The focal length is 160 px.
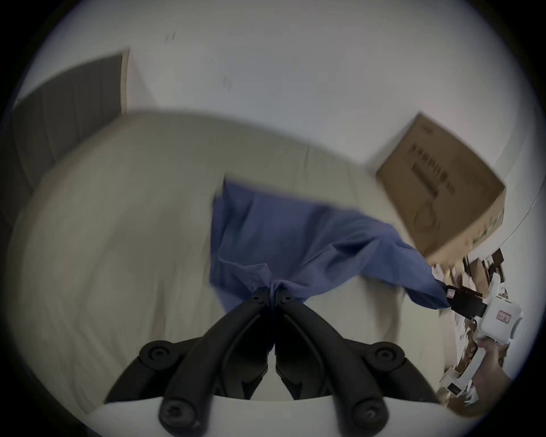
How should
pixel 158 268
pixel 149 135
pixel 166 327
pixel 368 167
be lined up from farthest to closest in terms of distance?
pixel 368 167
pixel 149 135
pixel 158 268
pixel 166 327

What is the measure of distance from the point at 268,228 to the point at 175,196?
0.593ft

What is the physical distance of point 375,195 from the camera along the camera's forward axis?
545 mm

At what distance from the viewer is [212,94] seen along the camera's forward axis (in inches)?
21.86

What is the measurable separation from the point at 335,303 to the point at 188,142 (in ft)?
1.660

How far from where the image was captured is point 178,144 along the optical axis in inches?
13.85

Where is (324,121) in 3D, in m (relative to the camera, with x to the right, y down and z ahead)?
(0.248, -0.473, 0.662)

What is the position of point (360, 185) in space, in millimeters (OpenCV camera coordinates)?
(329, -129, 544)

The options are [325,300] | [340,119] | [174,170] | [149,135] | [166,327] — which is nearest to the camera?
[166,327]

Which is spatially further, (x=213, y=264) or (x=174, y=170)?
(x=174, y=170)

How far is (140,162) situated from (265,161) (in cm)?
31.9

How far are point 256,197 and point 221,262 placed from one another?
0.481 ft

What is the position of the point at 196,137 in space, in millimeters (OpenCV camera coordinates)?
(-222, -237, 395)

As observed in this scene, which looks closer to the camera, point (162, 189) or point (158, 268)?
point (158, 268)

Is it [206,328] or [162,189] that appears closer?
[206,328]

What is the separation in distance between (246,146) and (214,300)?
40.3 cm

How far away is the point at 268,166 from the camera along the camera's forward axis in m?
0.403

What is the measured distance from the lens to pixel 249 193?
0.309 metres

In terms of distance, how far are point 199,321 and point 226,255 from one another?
0.100 metres

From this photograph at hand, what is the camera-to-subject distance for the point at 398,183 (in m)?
0.650

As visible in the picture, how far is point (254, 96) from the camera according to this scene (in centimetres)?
58.1

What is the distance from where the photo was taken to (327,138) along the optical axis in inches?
28.97

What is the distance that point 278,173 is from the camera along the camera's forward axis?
1.302 feet
